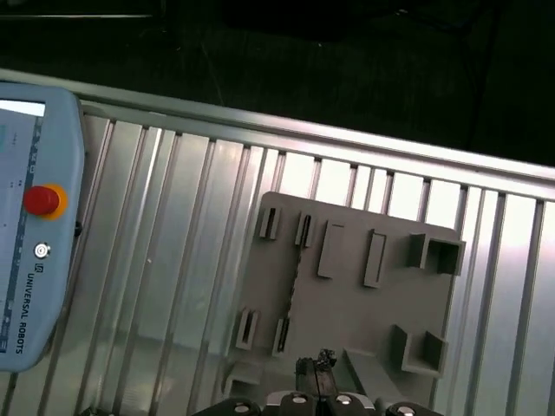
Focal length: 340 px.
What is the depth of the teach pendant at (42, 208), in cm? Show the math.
True size ≈ 27.4 cm
Opposite edges: (42, 87), (42, 353)
Size in pixels = 353 - 87 = 266 px
Depth = focal length · true size / size in pixels = 340 · 27.4 / 266 = 35.0 cm
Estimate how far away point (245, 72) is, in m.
1.221
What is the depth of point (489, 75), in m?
1.163
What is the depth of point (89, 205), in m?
0.383
